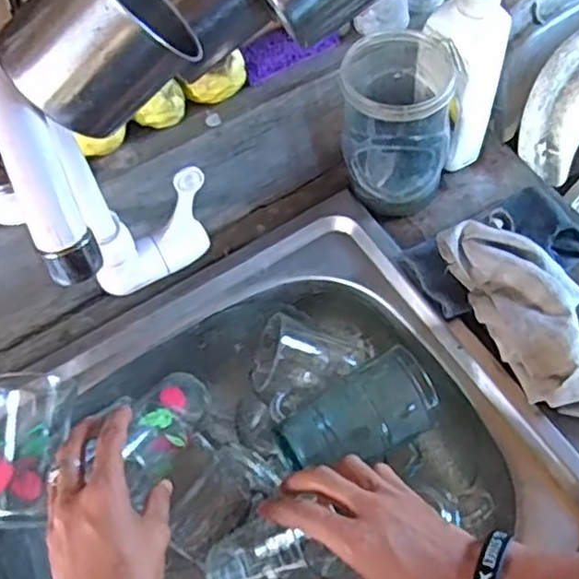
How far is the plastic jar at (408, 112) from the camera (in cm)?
65.1
